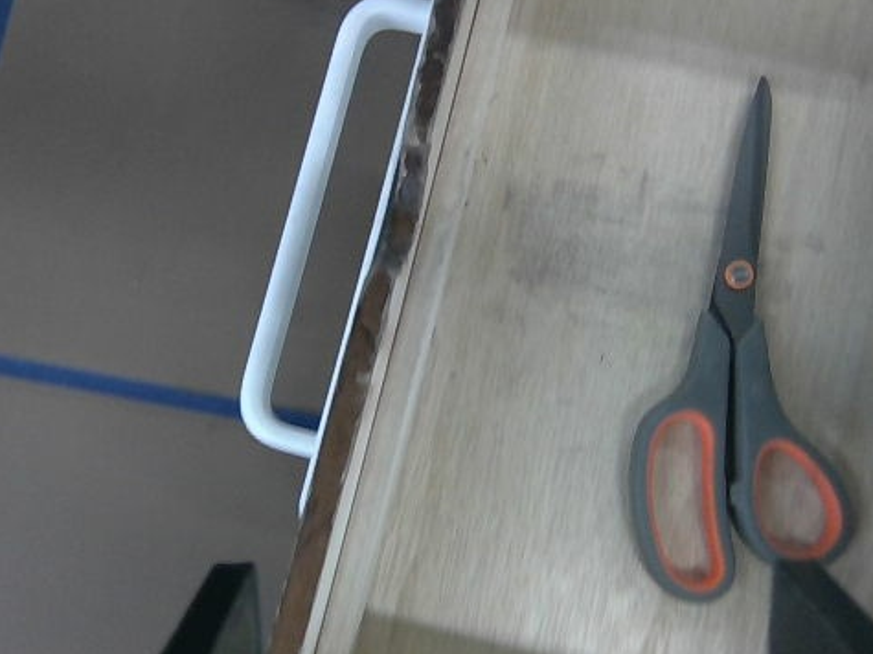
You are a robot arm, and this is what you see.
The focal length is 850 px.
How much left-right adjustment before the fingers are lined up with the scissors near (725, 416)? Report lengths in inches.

right by 3.6 inches

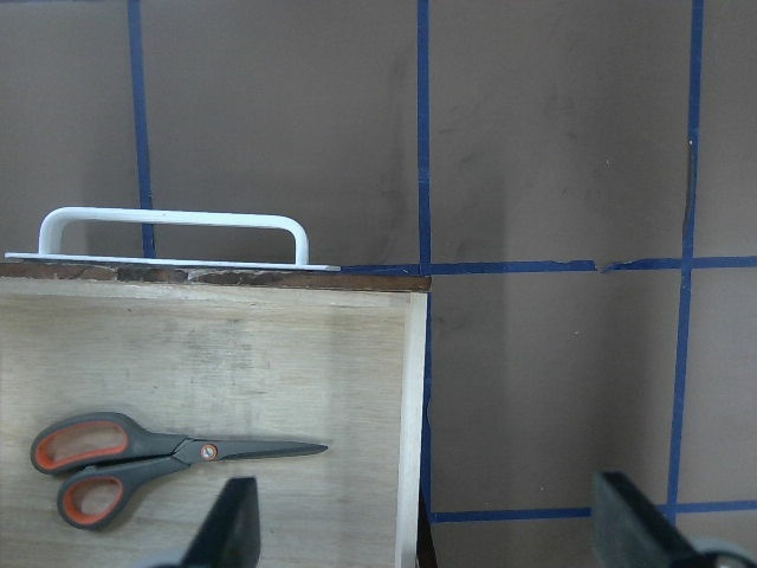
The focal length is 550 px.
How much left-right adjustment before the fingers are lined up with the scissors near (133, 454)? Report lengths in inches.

left by 7.2 inches

